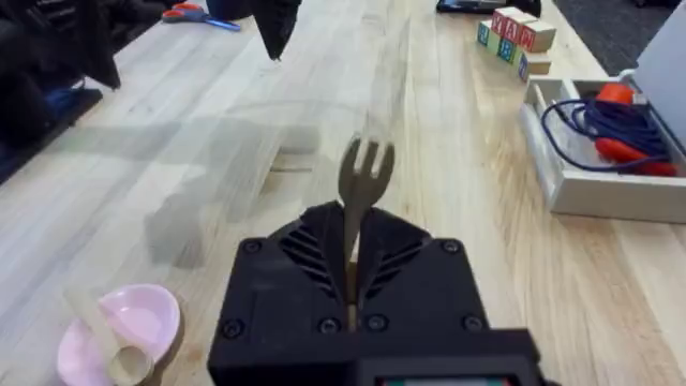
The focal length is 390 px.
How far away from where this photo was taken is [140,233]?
359 mm

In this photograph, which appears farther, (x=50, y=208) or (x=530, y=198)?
(x=50, y=208)

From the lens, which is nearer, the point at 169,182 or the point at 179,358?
the point at 179,358

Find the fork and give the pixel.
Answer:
(364, 183)

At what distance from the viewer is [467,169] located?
0.400m

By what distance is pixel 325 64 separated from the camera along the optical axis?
1.963 feet

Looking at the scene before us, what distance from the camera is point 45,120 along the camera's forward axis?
18.69 inches

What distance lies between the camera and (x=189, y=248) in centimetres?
34.2

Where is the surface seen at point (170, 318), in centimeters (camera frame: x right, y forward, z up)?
(-12.7, 28.1, -9.5)

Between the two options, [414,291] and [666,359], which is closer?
[414,291]

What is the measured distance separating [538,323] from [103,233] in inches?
14.66

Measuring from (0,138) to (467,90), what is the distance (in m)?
0.572

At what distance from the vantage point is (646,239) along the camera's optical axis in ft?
1.054

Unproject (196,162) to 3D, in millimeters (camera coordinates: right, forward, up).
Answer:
(-167, 434, 28)

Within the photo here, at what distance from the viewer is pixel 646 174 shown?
332 mm

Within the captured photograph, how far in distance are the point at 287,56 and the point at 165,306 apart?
45.4 centimetres

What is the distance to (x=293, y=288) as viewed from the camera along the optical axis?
4.83 inches

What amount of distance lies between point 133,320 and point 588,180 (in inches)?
14.56
